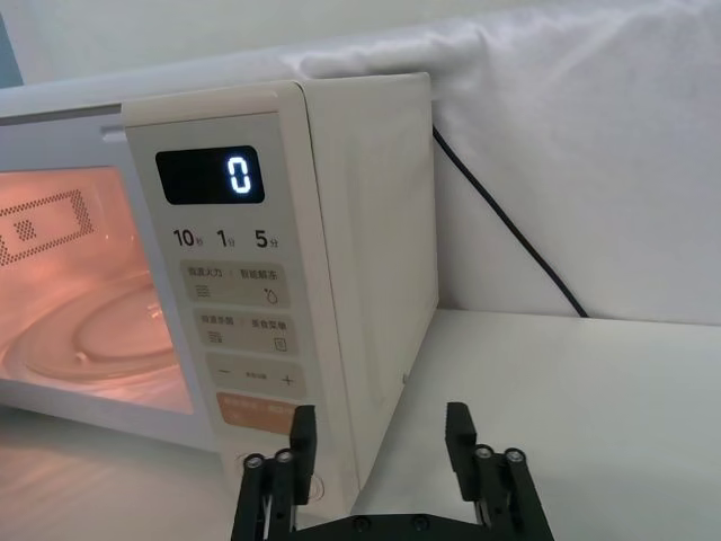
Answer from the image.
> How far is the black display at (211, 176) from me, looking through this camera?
19.0 centimetres.
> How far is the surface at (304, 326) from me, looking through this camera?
20.7 centimetres.
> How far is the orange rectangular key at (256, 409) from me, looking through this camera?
24.1 centimetres.
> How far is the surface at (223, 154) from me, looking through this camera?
18.4 centimetres.
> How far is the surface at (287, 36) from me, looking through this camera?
55.4 centimetres.
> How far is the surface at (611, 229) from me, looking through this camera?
41.8 centimetres.
